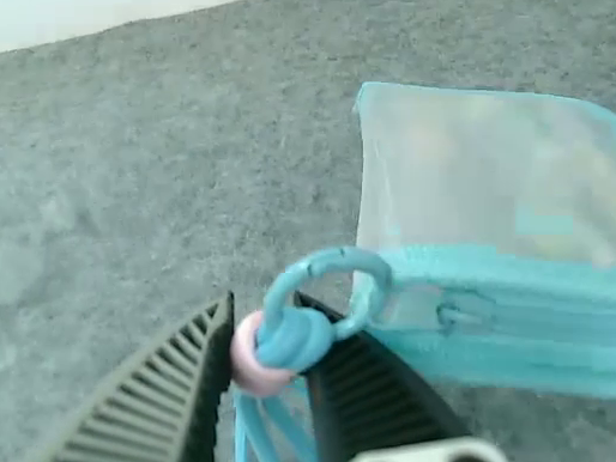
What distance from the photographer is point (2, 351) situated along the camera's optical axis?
0.821 ft

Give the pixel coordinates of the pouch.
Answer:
[508,186]

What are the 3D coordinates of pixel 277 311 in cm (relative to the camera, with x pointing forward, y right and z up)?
(11.0, -0.6, -1.6)

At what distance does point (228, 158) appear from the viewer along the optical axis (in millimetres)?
312

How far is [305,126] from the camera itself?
319 millimetres

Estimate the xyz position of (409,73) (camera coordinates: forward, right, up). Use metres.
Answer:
(0.335, 0.063, 0.098)

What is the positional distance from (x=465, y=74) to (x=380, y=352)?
26.1 cm

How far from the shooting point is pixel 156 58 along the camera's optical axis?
1.293 feet

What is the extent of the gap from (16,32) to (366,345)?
432 mm

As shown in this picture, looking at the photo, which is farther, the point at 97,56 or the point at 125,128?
the point at 97,56

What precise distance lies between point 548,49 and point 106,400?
1.077ft

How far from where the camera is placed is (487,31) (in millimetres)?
349

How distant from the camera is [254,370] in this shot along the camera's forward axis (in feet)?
0.369

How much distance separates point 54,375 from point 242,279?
0.091 m

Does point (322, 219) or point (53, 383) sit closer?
point (53, 383)

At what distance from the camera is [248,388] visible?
115 mm

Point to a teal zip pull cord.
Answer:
[302,329]

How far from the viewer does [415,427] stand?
87 millimetres

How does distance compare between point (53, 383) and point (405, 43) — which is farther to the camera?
point (405, 43)
